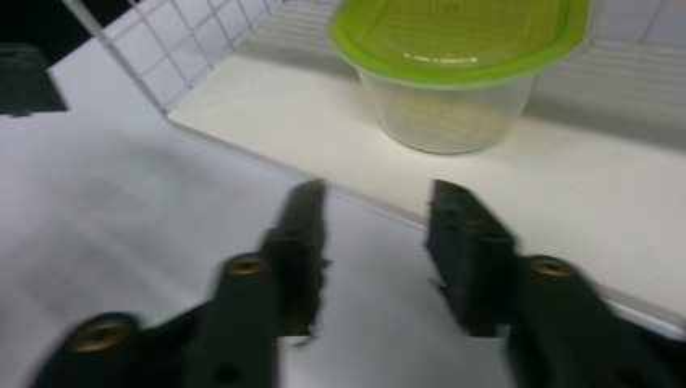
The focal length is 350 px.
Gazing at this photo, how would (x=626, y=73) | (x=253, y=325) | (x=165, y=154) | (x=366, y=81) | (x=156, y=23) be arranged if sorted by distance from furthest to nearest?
1. (x=156, y=23)
2. (x=165, y=154)
3. (x=626, y=73)
4. (x=366, y=81)
5. (x=253, y=325)

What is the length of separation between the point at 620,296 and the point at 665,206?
0.150 feet

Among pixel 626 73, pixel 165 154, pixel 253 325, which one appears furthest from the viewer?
pixel 165 154

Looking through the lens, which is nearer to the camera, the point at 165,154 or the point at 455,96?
the point at 455,96

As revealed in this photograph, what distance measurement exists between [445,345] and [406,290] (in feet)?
0.093

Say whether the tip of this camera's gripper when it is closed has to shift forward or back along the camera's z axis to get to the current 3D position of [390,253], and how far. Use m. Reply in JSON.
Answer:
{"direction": "forward", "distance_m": 0.063}

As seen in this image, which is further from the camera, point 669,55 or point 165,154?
point 165,154

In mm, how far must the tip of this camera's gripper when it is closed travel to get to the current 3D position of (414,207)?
65

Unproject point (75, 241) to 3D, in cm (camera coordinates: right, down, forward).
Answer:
(-16.8, 3.0, 22.0)

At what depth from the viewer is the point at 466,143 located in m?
0.174

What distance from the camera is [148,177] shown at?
240 mm

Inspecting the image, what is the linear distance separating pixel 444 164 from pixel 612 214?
2.96 inches

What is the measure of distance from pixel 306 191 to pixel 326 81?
15.5 cm

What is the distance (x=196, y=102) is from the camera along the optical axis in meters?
0.253

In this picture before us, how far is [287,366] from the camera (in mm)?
155

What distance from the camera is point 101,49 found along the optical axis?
36.2 centimetres

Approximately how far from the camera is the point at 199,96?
257 millimetres

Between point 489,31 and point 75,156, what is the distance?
296mm

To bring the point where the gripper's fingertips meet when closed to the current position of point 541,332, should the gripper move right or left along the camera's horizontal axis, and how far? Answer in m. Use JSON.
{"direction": "right", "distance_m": 0.023}

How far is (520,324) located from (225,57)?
288mm

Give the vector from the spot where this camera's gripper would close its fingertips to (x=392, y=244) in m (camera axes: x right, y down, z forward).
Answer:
(0.016, 0.019, 0.066)

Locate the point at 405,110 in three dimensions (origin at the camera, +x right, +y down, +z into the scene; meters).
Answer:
(0.029, -0.038, 0.161)

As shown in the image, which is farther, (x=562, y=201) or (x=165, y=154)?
(x=165, y=154)

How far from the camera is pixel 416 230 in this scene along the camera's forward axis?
0.180m

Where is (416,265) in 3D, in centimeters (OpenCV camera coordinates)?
(3.6, 3.5, 16.9)

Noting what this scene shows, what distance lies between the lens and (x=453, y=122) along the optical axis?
158 millimetres

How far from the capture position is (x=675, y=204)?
14.7cm
